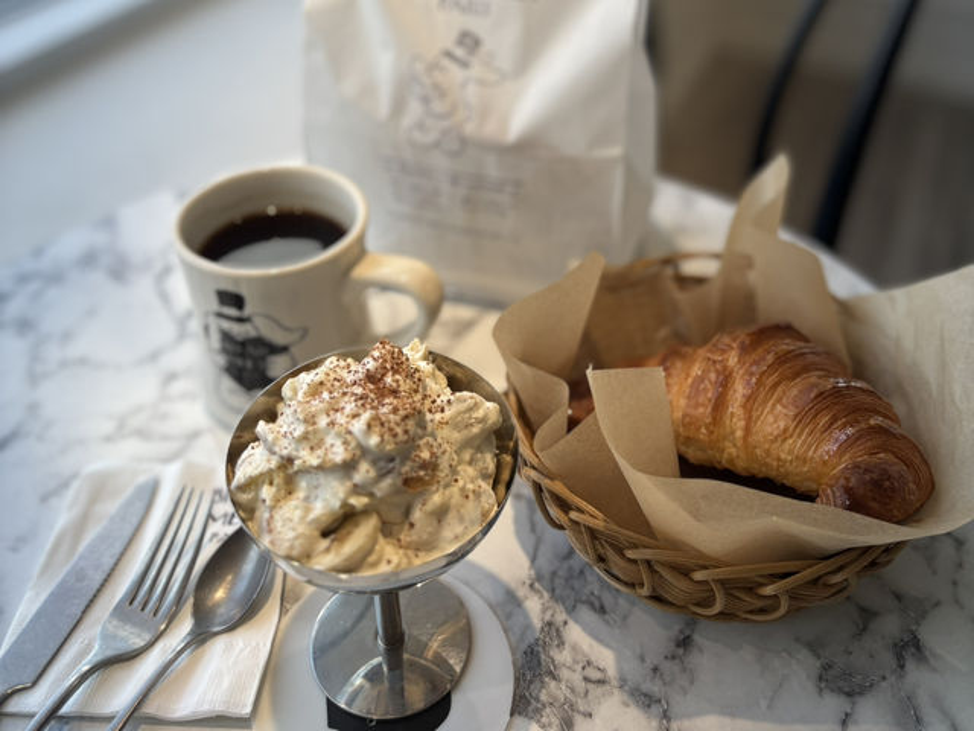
distance from the whipped cream dessert at [370, 465] to the white ceramic coffee mug at [285, 287]	6 in
the spot at [99, 430] compared to the dessert cup base at [393, 666], nearer	The dessert cup base at [393, 666]
the whipped cream dessert at [370, 465] z distance from camera	18 in
